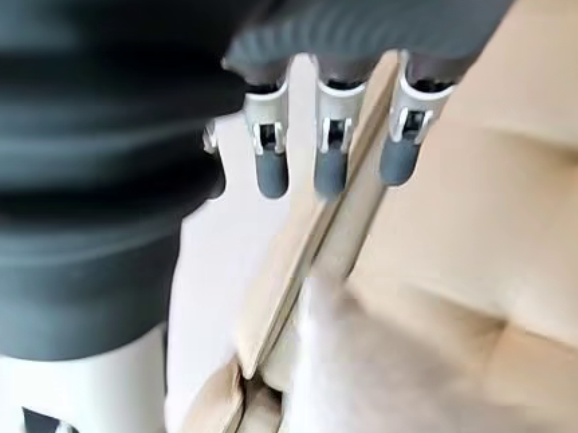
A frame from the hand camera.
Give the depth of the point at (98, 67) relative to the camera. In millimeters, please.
Roughly 46 mm
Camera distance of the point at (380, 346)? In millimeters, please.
Roughly 143 mm
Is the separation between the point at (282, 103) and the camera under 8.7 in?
Yes
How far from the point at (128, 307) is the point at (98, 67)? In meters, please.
Roughly 0.031 m
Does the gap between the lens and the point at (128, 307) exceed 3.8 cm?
Yes
